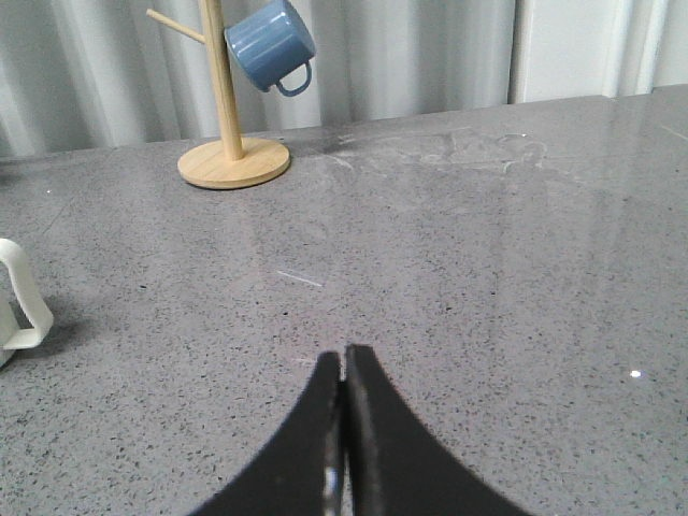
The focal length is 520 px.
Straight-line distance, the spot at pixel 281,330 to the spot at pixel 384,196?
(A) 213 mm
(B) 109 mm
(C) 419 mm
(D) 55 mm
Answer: (A) 213 mm
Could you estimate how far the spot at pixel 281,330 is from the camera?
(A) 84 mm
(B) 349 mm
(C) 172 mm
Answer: (B) 349 mm
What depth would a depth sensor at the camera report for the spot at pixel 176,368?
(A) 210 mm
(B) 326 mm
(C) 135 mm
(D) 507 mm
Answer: (B) 326 mm
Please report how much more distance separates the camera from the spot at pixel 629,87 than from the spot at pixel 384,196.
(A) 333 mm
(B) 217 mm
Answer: (B) 217 mm
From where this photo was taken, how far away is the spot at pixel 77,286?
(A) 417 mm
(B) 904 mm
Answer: (A) 417 mm
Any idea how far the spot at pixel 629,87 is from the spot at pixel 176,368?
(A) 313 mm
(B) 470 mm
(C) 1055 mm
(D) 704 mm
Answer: (D) 704 mm
